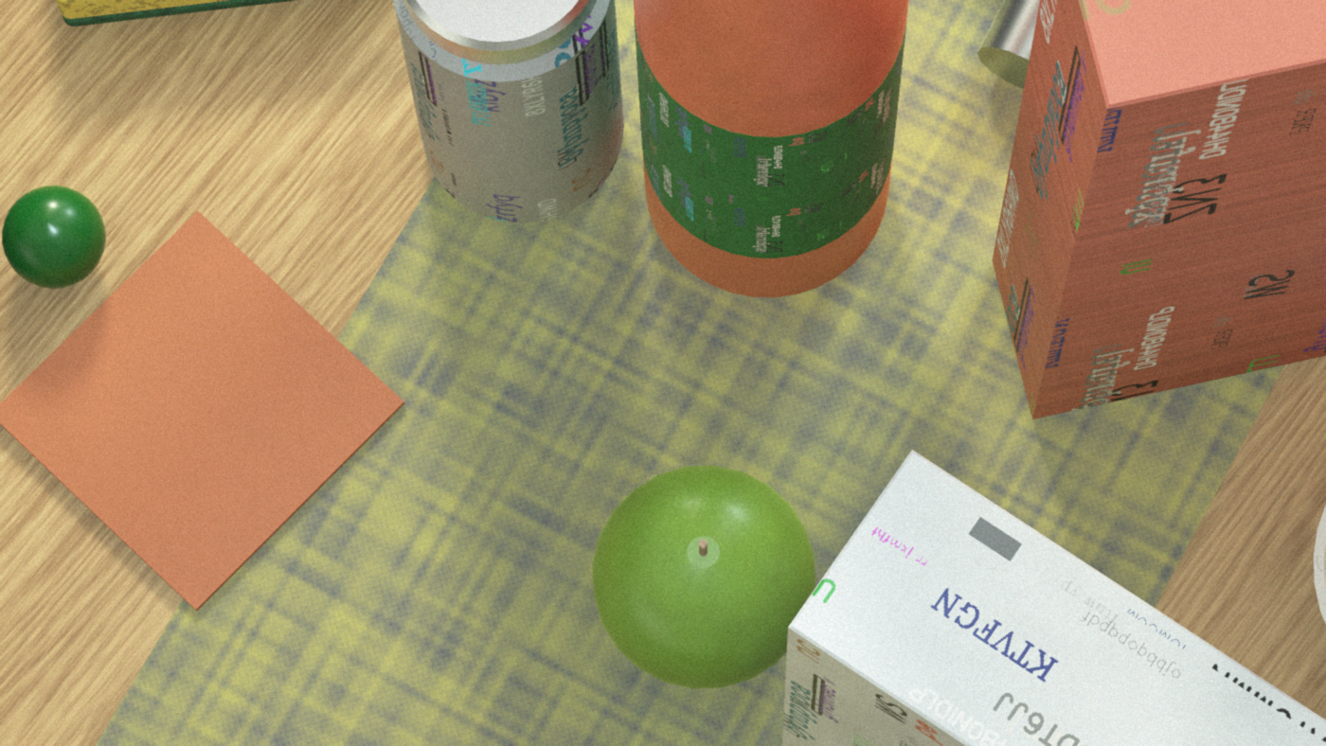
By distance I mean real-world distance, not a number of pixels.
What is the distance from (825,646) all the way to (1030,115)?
173 mm

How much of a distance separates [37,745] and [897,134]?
32.5 cm

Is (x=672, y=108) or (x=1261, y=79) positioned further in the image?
(x=672, y=108)

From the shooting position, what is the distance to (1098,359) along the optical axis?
1293 mm

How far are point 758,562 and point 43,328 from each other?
0.245 m

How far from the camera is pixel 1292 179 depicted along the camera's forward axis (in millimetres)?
1163

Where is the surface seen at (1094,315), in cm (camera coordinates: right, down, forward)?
(12.2, -1.6, 124.7)

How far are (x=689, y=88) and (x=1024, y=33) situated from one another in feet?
0.619

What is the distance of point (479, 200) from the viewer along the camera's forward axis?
1.345 m

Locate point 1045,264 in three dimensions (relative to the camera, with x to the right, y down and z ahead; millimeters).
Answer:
(108, -31, 1241)

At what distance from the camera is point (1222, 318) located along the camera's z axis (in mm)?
1280

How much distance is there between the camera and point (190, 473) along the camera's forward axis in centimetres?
134.1

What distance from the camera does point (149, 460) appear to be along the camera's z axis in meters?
1.342

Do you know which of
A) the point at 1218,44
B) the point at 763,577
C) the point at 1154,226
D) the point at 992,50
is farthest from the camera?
the point at 992,50

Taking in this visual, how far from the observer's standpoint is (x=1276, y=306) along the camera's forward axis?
128.0 centimetres

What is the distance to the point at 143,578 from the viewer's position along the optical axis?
4.384ft

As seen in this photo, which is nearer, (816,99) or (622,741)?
(816,99)
